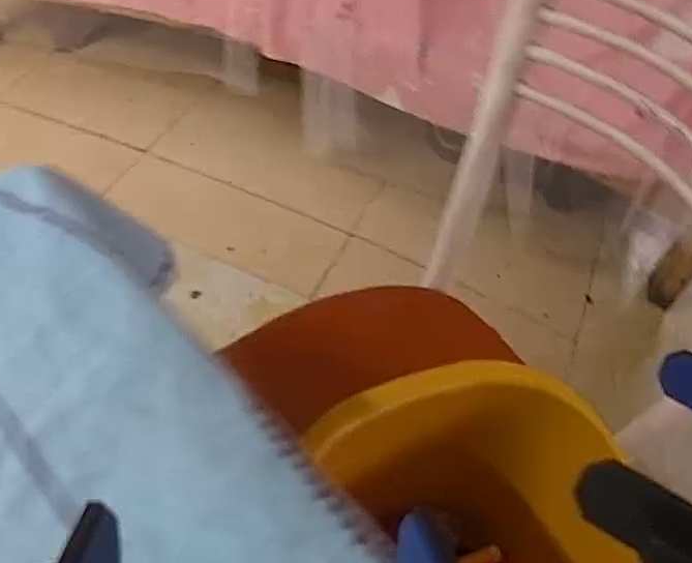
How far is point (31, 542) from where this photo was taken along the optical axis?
7.00 inches

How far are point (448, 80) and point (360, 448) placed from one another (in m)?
0.93

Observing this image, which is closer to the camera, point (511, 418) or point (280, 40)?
point (511, 418)

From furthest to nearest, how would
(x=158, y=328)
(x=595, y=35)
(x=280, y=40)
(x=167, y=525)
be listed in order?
(x=280, y=40) > (x=595, y=35) > (x=158, y=328) > (x=167, y=525)

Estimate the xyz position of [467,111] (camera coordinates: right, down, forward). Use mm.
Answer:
(233, -325, 1172)

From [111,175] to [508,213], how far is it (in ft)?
2.75

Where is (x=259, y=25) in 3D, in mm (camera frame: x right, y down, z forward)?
(-159, -520, 1208)

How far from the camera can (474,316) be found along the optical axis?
0.68 metres

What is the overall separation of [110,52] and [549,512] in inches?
62.22

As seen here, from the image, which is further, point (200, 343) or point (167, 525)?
point (200, 343)

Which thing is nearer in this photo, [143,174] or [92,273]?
[92,273]

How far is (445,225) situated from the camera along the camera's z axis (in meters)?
0.64

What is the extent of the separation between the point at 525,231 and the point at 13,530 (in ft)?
4.11

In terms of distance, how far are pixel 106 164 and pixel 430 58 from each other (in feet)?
2.38

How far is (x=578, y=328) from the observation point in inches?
48.72

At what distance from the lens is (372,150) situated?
4.558 ft

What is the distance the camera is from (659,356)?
48.41 inches

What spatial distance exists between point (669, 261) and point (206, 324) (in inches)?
38.18

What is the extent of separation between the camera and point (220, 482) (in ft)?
0.66

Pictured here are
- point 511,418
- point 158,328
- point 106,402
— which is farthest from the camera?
point 511,418

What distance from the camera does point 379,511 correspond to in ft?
1.52

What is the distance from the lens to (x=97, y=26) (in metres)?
1.59

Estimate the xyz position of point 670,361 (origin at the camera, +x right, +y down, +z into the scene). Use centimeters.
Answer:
(11.3, 2.3, 19.9)
